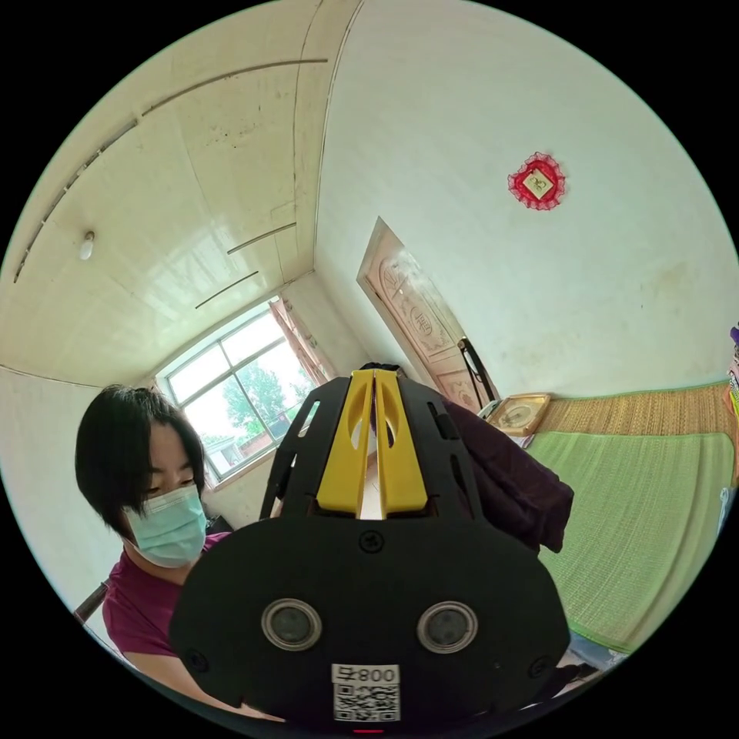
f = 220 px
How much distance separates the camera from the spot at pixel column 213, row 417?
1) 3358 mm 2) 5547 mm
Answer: 1)
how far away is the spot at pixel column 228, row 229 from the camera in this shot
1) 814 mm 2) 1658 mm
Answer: 2)
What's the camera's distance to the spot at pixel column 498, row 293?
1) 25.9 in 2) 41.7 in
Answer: 2)
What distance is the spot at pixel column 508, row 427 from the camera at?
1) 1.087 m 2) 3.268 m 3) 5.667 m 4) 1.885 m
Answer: 1)
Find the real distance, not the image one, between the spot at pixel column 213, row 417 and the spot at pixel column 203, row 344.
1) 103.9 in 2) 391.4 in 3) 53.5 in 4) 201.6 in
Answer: 3)
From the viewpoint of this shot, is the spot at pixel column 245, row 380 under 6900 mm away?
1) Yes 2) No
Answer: 1)
